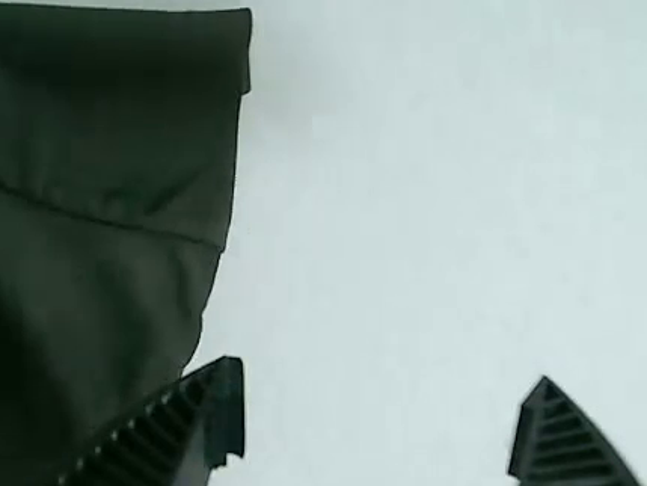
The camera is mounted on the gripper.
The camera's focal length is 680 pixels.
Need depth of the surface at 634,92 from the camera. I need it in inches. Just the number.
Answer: 9.7
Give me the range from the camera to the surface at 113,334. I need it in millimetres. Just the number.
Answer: 199
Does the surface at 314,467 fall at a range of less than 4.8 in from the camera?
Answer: no
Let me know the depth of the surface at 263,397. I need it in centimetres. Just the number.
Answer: 21.6
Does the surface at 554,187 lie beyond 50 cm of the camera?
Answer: no
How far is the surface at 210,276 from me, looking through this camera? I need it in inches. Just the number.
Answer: 8.3
